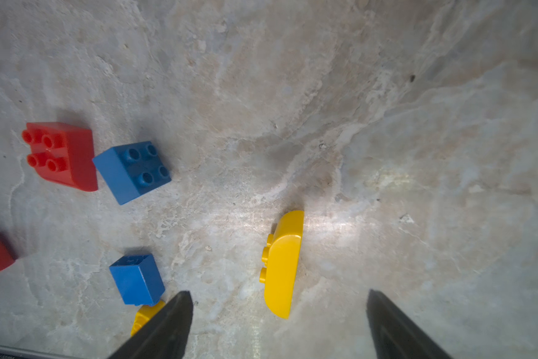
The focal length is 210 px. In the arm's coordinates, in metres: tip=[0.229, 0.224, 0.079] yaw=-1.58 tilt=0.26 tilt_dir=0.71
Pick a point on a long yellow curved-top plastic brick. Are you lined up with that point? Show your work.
Long yellow curved-top plastic brick: at (283, 265)
Where the gripper would land: (289, 255)
Error right in the picture ≈ -0.004 m
Error up in the picture ≈ -0.008 m
Picture right, in the arm's axes = (cos(yaw), sin(yaw)) = (cos(-1.58), sin(-1.58)) = (-0.009, -1.000)
Picture up, in the arm's axes = (-sin(yaw), cos(yaw)) = (1.000, -0.009)
Move = error right × picture right + error up × picture up = -0.004 × (-0.009, -1.000) + (-0.008) × (1.000, -0.009) = (-0.008, 0.004) m
Goal = tip + move = (0.229, 0.224) + (-0.008, 0.004) = (0.221, 0.228) m
Length of the move = √((-0.008)² + 0.004²) = 0.009 m
Lined up (within 0.02 m)? 0.009 < 0.02, so yes
